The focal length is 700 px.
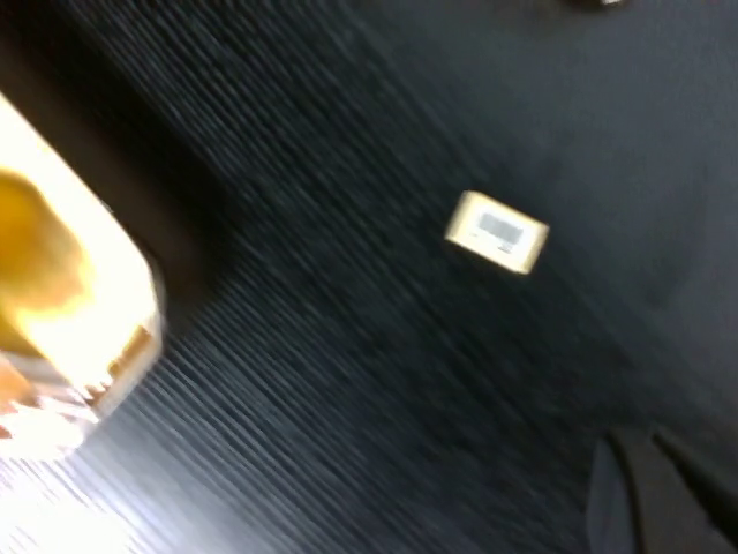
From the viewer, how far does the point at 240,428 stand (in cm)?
30.7

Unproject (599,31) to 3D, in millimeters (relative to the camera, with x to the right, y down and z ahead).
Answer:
(96, -108, 292)

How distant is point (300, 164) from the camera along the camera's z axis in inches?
11.55

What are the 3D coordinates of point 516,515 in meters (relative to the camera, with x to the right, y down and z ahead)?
(0.065, 0.098, 0.309)

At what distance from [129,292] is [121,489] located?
8.9 centimetres

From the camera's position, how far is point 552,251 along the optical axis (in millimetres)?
298

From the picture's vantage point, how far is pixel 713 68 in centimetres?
29.3

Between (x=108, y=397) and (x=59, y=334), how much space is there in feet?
0.11

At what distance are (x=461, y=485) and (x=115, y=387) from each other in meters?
0.16

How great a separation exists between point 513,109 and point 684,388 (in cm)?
14.1

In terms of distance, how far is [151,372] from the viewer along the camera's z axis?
305mm

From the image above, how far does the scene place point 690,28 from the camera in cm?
29.2

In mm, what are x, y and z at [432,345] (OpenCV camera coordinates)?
(29, 23, 305)

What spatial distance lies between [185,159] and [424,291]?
0.12m

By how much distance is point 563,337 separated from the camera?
1.008 ft

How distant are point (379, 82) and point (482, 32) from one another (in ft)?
0.15

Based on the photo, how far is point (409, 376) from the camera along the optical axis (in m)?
0.31

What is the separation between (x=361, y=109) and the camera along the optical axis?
29.1cm
